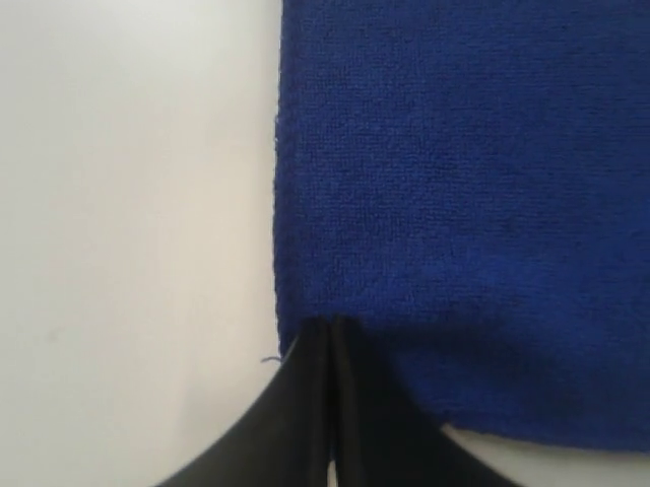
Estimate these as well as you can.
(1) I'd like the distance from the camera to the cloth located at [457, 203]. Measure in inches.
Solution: 4.8 in from the camera.
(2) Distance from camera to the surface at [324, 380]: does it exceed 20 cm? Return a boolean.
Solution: false
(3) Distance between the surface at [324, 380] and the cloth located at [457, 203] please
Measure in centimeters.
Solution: 5.7 cm or so.
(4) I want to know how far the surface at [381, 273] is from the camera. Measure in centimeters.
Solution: 11.8 cm, roughly.
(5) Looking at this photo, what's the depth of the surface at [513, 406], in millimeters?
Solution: The surface at [513, 406] sits about 113 mm away.
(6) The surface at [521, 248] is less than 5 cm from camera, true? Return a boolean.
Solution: false
